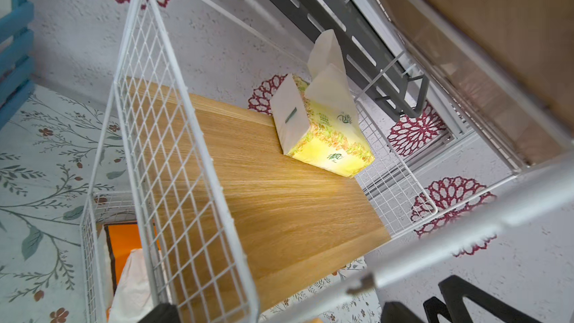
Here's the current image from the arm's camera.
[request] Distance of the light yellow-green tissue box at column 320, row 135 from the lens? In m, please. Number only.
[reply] 0.234
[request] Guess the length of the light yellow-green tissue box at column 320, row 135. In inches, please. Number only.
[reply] 5.6
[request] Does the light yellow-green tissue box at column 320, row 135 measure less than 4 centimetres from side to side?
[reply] No.
